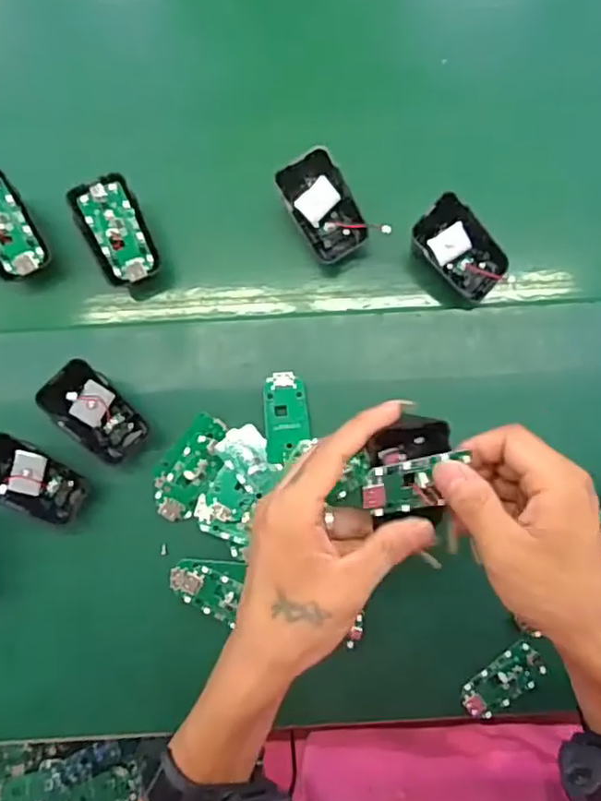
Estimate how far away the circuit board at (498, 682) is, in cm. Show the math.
Opposite edges: (467, 713), (541, 652)
True size ≈ 7.0 cm
Size in the image = √((541 - 467)² + (713 - 652)²) = 96 px
Focal length ≈ 620 px
Depth = focal length · true size / size in the image = 620 · 7.0 / 96 = 45.2 cm
